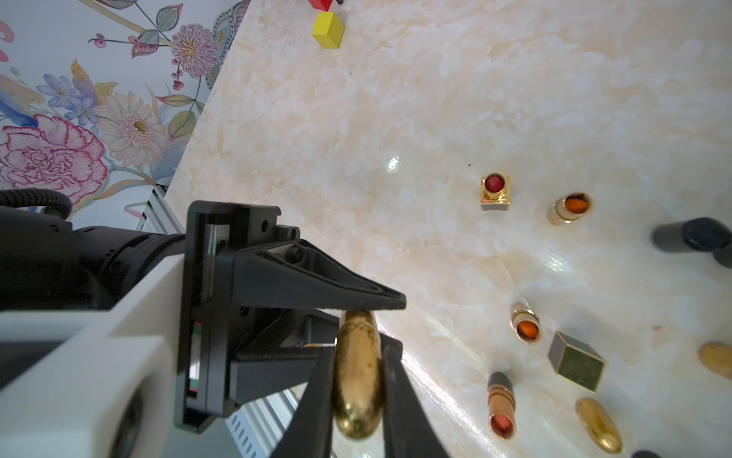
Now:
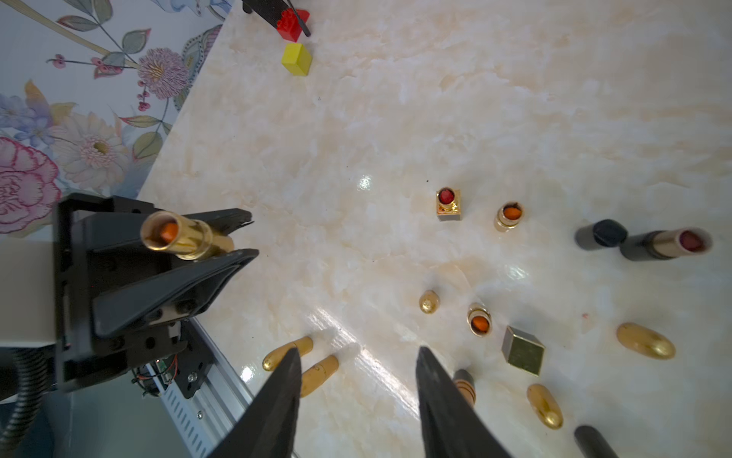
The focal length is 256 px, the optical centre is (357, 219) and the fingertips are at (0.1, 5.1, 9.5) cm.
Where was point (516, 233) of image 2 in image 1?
[574, 227]
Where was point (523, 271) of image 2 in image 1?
[580, 271]
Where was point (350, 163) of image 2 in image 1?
[383, 144]
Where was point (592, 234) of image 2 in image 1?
[681, 236]
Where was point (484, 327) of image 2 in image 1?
[532, 333]
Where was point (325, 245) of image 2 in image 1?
[353, 230]
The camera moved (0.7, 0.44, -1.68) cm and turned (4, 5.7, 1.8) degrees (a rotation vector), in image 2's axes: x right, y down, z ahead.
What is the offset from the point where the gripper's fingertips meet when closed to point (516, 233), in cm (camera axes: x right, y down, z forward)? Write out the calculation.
In image 1: (574, 227)
Lens distortion: small
Corrected for the turn = (574, 227) rotated by (-4, -5.7, -1.8) degrees = (535, 238)
Parallax in x = 535 - 516 = 19 px
Pixels from centre = 535 - 357 = 178 px
Depth = (focal length · move right - pixels from centre · move ahead) / parallax = (256 · 0.7 - 178 · (-1.68)) / 19 = (179.2 - (-299.04)) / 19 = 478.24 / 19 = 25.2 cm
Right of the camera ≈ 15.6 cm
Down from the camera ≈ 1.2 cm
From the fingertips = (right, down, depth) - fingertips = (15.6, 1.2, 25.2) - (0.1, 5.1, 9.5) = (15.5, -3.9, 15.7) cm
Between the fingers? no
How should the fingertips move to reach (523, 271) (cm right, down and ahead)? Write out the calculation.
In image 1: (580, 271)
Lens distortion: small
Corrected for the turn = (580, 271) rotated by (-4, -5.7, -1.8) degrees = (543, 279)
Parallax in x = 543 - 523 = 20 px
Pixels from centre = 543 - 357 = 186 px
Depth = (focal length · move right - pixels from centre · move ahead) / parallax = (256 · 0.7 - 186 · (-1.68)) / 20 = (179.2 - (-312.48)) / 20 = 491.68 / 20 = 24.6 cm
Right of the camera ≈ 16.0 cm
Down from the camera ≈ 4.6 cm
From the fingertips = (right, down, depth) - fingertips = (16.0, 4.6, 24.6) - (0.1, 5.1, 9.5) = (15.9, -0.5, 15.1) cm
Between the fingers? no
